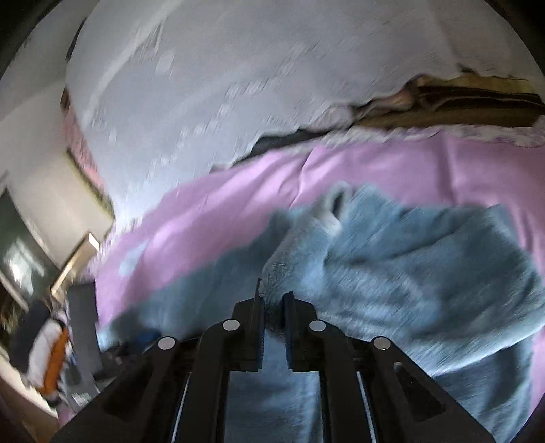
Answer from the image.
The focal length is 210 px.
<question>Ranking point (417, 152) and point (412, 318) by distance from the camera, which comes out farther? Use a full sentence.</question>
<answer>When point (417, 152) and point (412, 318) are compared by camera distance, the farther is point (417, 152).</answer>
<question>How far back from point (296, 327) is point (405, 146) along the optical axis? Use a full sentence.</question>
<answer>In this image, point (405, 146) is behind point (296, 327) by roughly 0.18 m.</answer>
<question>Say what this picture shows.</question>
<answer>A dark two-fingered gripper is at a crumpled piece of blue fabric lying on a pink cloth.</answer>
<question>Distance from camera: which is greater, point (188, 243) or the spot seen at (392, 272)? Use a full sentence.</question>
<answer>Depth comparison of point (188, 243) and the spot seen at (392, 272): the farther is point (188, 243).</answer>
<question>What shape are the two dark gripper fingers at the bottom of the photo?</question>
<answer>They are long and narrow, with their tips close together.</answer>
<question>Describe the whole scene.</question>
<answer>Blue fabric that looks like a garment is spread over a pink cloth, with a bunched-up fold standing up at the tips of a dark gripper. Behind it are pale, lightly patterned fabric and a strip of brown material. Dark equipment is visible along the left side.</answer>
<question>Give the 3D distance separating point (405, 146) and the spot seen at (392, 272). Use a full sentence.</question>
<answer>The distance from point (405, 146) to the spot seen at (392, 272) is 0.22 m.</answer>
